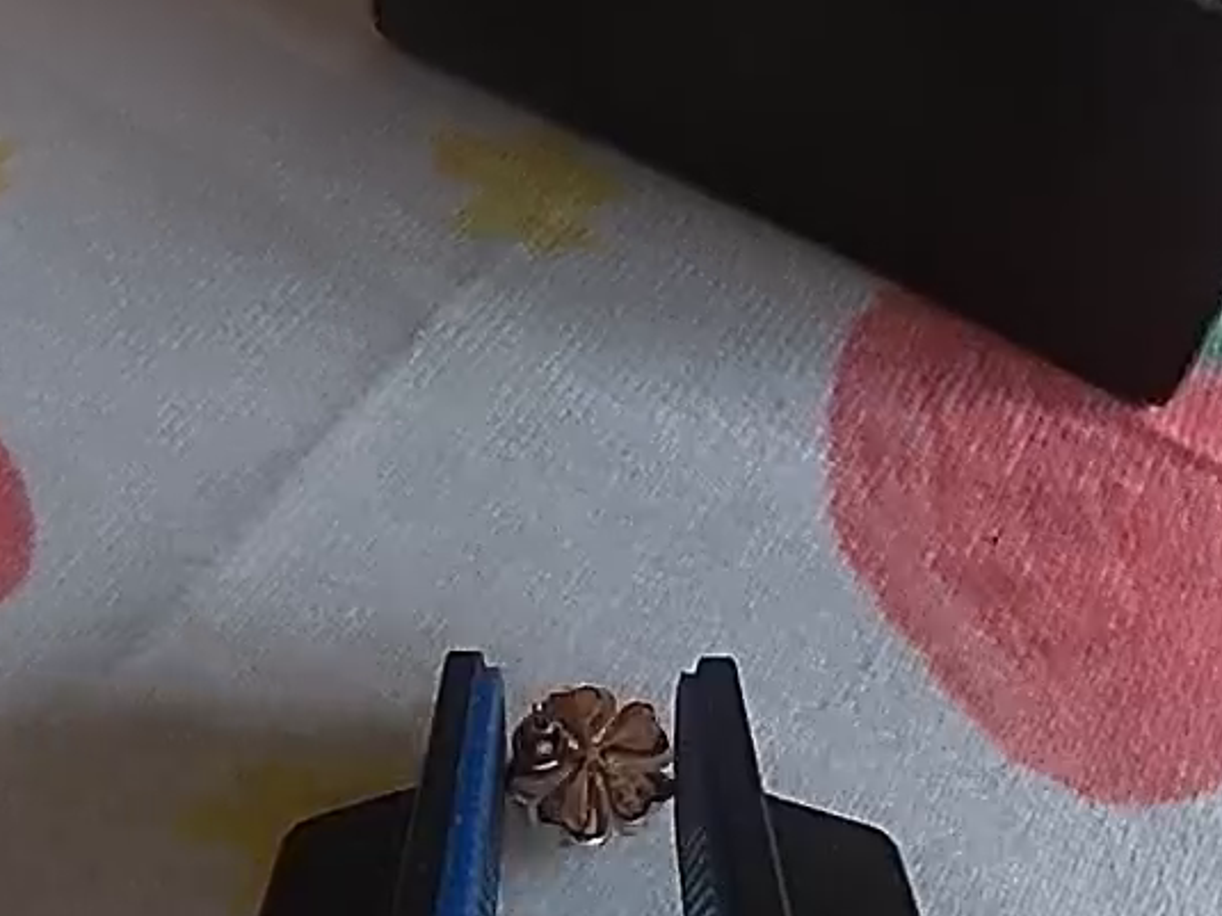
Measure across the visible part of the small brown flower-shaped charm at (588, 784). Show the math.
Actual size: about 1.5 cm
Edges: (588, 688), (588, 841)
Size in pixels = 841 - 688 = 153 px
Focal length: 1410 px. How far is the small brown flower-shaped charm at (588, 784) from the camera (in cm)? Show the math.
Depth = focal length * actual size / size in pixels = 1410 * 1.5 / 153 = 13.8 cm
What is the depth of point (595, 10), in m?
0.18
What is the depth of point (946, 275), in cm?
17.2
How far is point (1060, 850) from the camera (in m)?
0.13
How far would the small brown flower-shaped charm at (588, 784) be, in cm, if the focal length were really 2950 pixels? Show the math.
Depth = focal length * actual size / size in pixels = 2950 * 1.5 / 153 = 28.9 cm
